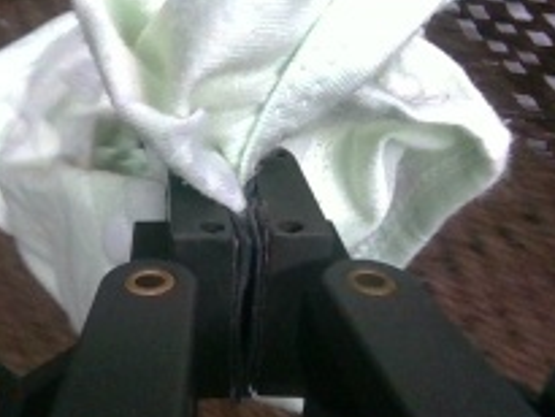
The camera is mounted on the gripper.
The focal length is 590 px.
1. What's the z-distance of the cloth near (274, 77) from the camera? Roughly is fine.
10 cm.
2. Please estimate how far the spot at (231, 366) lies from the cloth near (274, 77). Roughly is fine.
5 cm.
3. Is the spot at (291, 383) more in the foreground than the spot at (515, 199)? Reply YES or NO.
YES.
4. What is the depth value of the spot at (553, 350)? Roughly is fine.
22 cm.
5. Which is closer to the camera if you compare the spot at (231, 366) and the spot at (537, 212)?
The spot at (231, 366).
